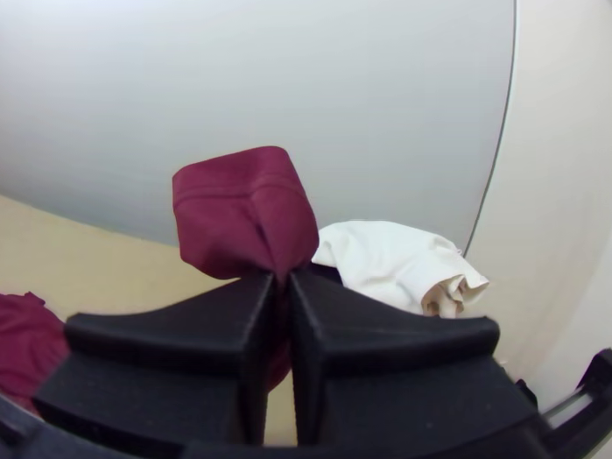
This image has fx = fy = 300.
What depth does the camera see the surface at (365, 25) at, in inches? 21.9 in
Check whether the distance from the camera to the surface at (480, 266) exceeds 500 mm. yes
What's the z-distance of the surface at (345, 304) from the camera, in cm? 6.7 cm
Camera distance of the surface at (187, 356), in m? 0.038 m
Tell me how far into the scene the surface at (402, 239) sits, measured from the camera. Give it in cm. 42.8 cm
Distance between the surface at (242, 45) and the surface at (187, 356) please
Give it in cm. 67.9 cm
